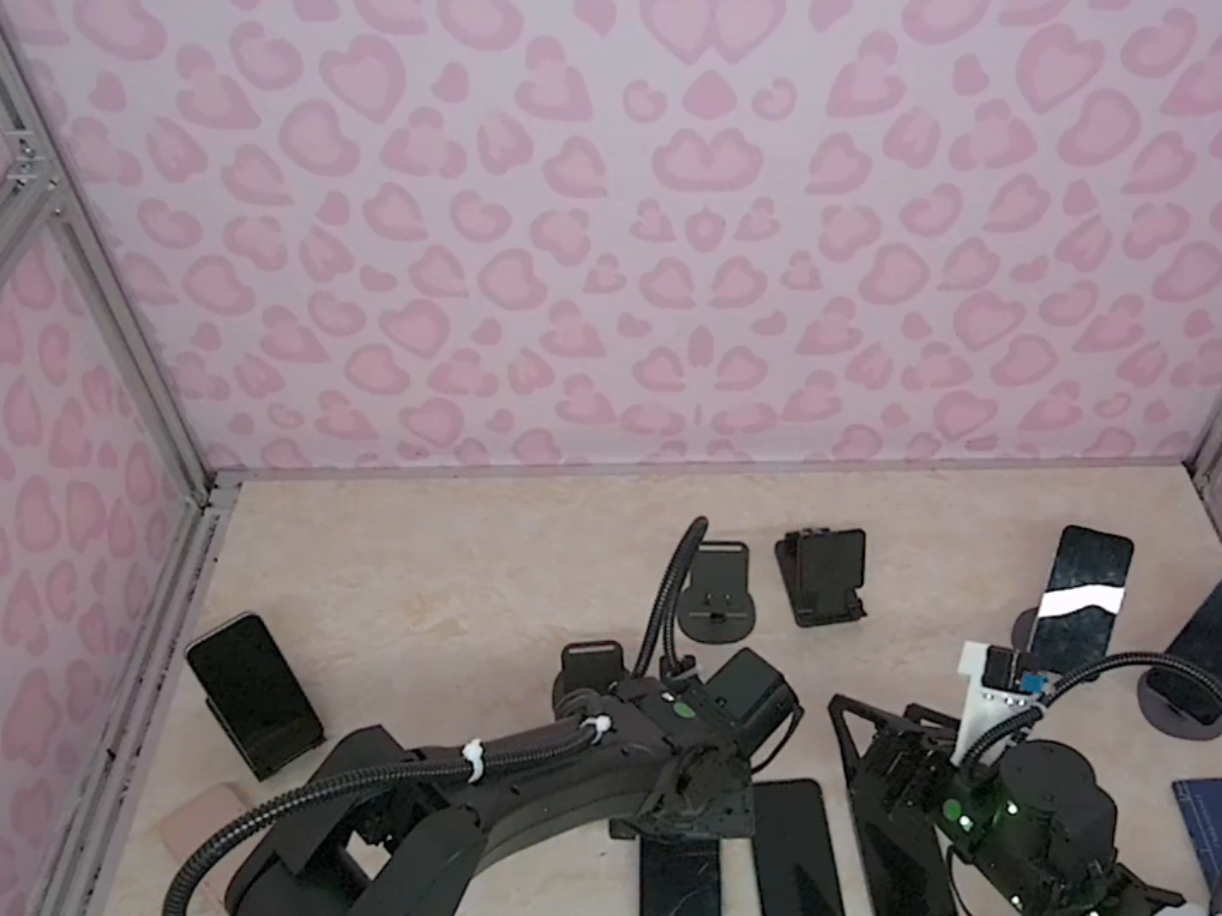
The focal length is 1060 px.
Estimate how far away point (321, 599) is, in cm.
111.1
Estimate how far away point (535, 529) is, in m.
1.18
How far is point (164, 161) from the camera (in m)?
0.97
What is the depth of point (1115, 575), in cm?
101.7
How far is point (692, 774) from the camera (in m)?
0.67
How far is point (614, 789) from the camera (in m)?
0.62
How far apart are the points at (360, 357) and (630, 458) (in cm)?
32.4
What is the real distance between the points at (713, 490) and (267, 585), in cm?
50.2
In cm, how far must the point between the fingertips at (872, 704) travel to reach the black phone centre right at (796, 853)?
16.6
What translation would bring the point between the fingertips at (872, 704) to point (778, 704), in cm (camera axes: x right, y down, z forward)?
-8.8, -1.3, -9.5
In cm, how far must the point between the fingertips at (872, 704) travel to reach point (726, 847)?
18.6
